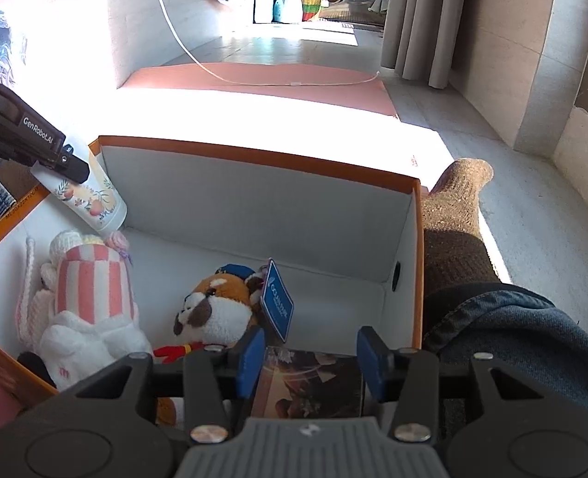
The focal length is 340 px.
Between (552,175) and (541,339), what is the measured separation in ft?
1.904

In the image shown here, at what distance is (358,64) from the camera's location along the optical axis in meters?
1.041

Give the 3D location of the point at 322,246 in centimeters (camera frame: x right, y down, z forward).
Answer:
(2.4, 0.6, 29.2)

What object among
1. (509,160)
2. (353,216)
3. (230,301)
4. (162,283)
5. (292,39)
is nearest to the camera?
(230,301)

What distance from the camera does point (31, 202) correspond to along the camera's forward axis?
0.728 ft

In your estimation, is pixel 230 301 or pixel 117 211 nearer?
pixel 230 301

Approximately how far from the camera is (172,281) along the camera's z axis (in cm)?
30.5

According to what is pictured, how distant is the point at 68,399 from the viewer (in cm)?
5.9

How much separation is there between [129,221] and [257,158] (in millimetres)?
175

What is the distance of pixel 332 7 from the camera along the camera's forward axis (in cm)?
227.3

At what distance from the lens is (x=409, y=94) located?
0.793 m

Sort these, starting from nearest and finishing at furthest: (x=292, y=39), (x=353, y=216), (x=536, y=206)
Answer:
(x=353, y=216) < (x=536, y=206) < (x=292, y=39)

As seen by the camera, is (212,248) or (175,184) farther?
(212,248)

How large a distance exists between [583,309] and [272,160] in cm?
38.0

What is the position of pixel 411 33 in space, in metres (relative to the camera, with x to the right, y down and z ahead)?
(0.319, -0.577, 0.800)

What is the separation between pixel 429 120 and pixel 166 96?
0.590m

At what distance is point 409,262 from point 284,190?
115 millimetres

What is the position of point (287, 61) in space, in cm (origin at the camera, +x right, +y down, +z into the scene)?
(-2.8, -58.2, 103.1)

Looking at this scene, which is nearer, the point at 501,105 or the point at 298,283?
the point at 298,283

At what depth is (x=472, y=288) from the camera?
184 millimetres

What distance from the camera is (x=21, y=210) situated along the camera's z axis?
0.212 m

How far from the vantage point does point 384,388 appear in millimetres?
87

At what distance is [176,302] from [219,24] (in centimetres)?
167.5
